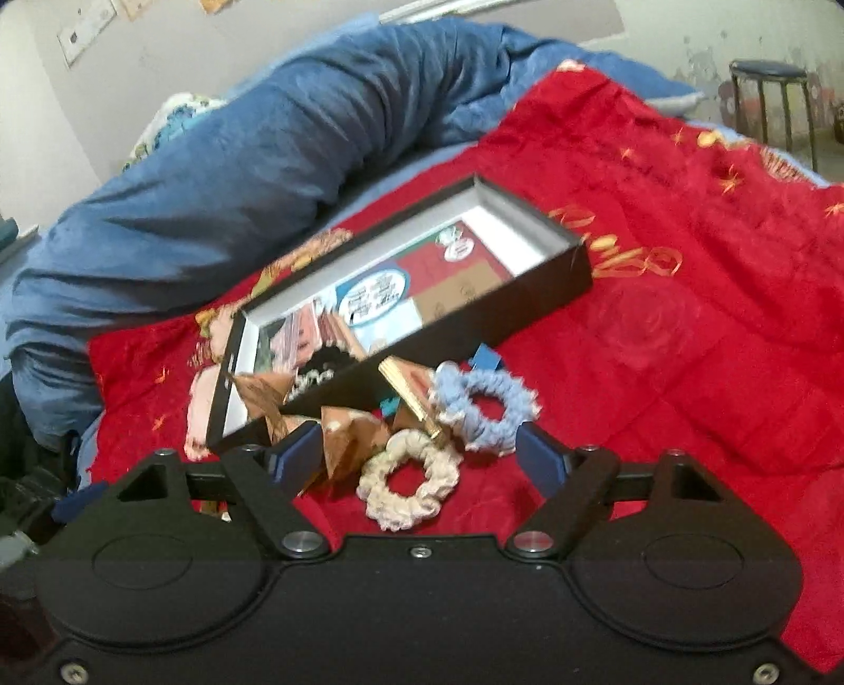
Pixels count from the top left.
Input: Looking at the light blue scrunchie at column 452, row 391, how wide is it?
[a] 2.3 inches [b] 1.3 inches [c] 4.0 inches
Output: a
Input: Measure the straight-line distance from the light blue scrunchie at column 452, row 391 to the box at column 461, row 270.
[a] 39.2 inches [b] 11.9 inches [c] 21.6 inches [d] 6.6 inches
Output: d
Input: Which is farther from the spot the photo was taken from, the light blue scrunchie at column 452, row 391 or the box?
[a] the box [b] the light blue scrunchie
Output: a
